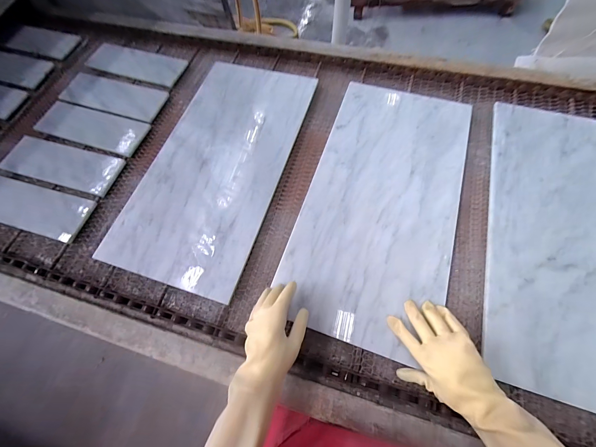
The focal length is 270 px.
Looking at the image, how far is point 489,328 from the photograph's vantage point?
0.461 m

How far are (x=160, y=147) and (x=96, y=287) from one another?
0.354 metres

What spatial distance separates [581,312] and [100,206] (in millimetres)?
974

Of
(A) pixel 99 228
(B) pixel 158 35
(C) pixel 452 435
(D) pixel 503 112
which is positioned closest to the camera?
(C) pixel 452 435

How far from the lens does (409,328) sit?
0.461 m

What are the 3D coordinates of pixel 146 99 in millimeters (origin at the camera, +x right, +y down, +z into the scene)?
(-410, -336, 721)

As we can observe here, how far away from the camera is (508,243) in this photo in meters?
0.522

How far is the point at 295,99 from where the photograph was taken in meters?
0.697

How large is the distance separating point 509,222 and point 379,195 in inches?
10.37

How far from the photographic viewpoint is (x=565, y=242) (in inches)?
20.48

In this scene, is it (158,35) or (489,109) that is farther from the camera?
(158,35)

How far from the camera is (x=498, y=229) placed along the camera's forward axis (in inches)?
21.10

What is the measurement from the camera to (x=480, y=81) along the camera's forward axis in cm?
71.9

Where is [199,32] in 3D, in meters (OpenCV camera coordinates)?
(-0.321, -0.624, 0.869)

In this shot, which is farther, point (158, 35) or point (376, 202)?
point (158, 35)

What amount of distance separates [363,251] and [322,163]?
0.742 ft

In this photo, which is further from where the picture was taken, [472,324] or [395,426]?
[472,324]

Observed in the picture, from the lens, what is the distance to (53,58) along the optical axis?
0.825 metres

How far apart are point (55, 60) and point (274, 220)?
890 millimetres

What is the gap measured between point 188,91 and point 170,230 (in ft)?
1.439

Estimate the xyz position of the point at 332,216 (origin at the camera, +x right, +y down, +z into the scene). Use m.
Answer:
(0.071, -0.014, 0.555)

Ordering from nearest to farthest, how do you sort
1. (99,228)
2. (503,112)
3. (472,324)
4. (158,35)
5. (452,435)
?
(452,435) < (472,324) < (99,228) < (503,112) < (158,35)

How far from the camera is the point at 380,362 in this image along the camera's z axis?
470 mm
